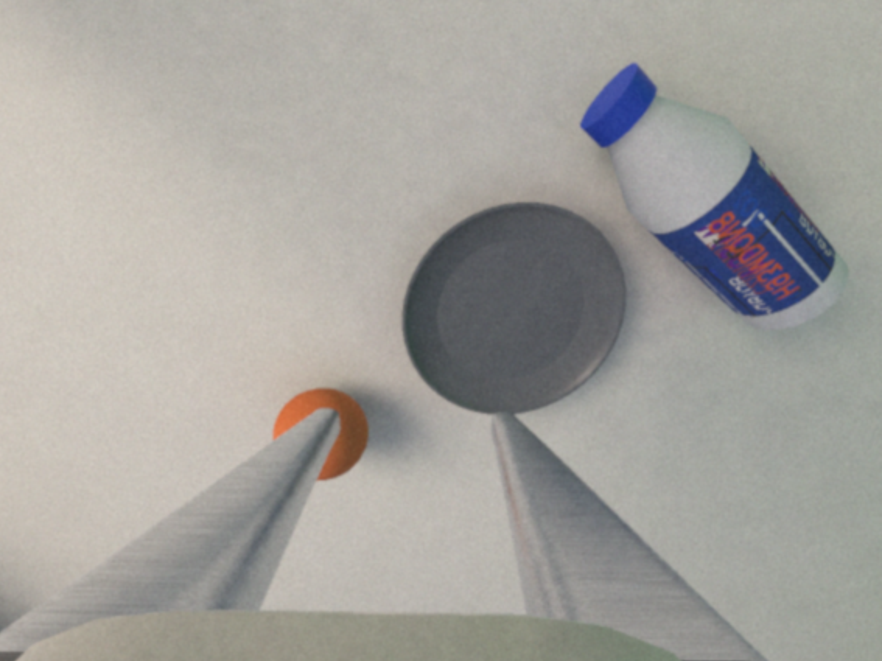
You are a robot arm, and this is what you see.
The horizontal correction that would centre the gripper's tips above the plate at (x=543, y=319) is 6.4cm.
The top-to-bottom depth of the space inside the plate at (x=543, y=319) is 1.1cm.
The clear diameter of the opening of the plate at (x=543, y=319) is 12.9cm.
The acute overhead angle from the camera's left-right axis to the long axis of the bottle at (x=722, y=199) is 36 deg.
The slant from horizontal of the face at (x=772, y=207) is 23 deg.
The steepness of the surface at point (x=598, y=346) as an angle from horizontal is 33 deg.
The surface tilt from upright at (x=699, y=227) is 54 deg.
